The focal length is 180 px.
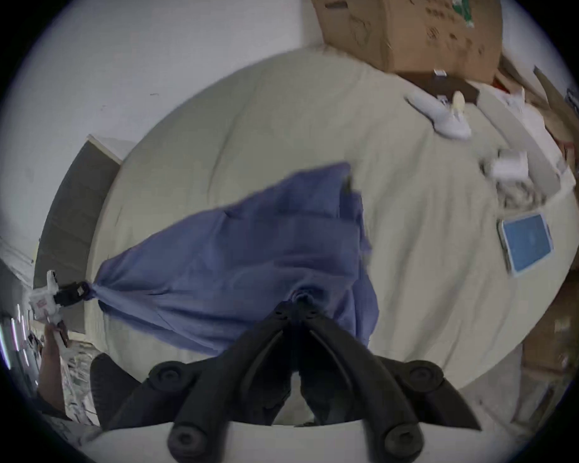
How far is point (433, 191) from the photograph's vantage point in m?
0.17

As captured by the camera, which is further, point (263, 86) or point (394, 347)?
point (263, 86)

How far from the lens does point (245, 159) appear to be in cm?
27.8

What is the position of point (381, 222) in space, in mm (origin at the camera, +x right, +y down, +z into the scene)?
(99, -9, 175)

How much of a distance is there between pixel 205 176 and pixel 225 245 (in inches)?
6.63

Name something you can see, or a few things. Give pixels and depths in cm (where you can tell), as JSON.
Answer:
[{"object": "shirt", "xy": [237, 249], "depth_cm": 20.3}, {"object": "blue tablet", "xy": [525, 243]}]

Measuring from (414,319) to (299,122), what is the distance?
33.2cm

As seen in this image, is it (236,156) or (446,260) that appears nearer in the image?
(446,260)

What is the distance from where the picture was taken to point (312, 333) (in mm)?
76

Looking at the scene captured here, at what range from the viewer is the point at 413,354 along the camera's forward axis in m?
0.12

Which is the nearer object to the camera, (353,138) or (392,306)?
(392,306)

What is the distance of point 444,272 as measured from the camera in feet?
0.46

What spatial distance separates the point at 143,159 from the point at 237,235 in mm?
721

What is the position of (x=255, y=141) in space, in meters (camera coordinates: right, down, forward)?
(-0.062, -0.161, 0.291)

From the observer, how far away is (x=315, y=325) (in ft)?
0.26

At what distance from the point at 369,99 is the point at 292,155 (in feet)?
0.66

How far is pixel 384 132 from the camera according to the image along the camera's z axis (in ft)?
0.71

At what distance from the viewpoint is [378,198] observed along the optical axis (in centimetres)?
18.6
